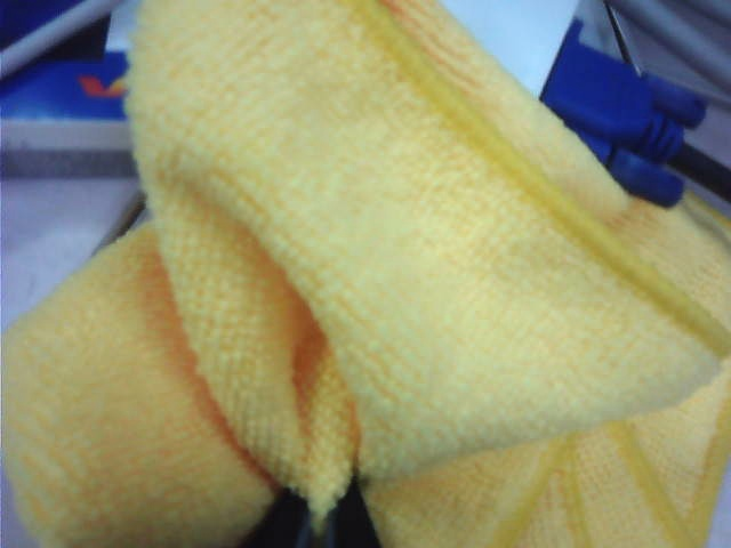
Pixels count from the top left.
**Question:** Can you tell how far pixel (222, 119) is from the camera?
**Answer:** approximately 0.088 metres

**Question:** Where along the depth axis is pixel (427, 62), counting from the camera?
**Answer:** approximately 0.101 metres

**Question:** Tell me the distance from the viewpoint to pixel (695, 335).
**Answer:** approximately 0.104 metres

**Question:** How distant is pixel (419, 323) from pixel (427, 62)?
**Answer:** approximately 0.051 metres

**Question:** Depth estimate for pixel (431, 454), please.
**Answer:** approximately 0.092 metres

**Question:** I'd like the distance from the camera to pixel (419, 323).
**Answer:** approximately 0.094 metres

